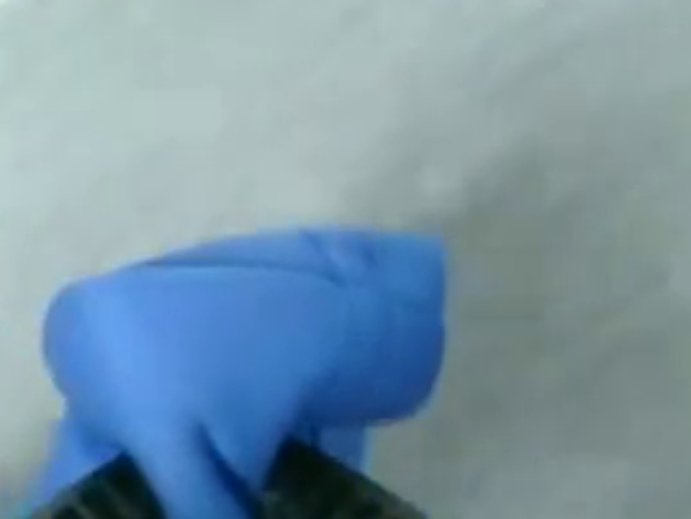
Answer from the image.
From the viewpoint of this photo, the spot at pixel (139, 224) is 12.4 in away.
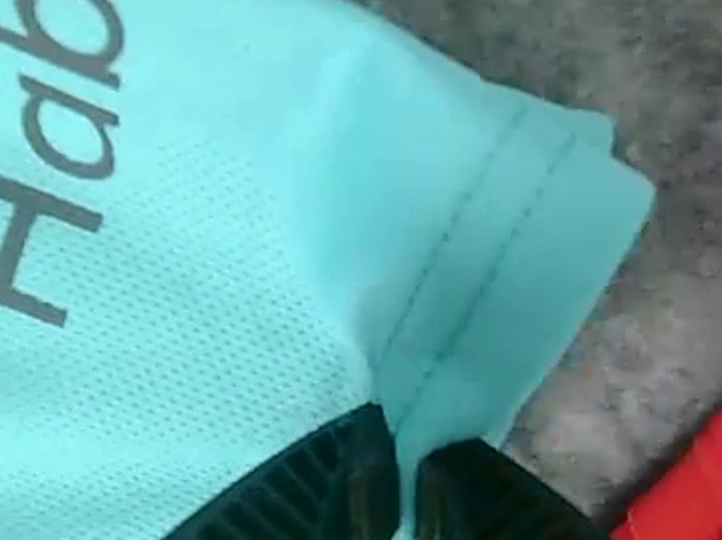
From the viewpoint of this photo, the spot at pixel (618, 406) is 6.1 in away.
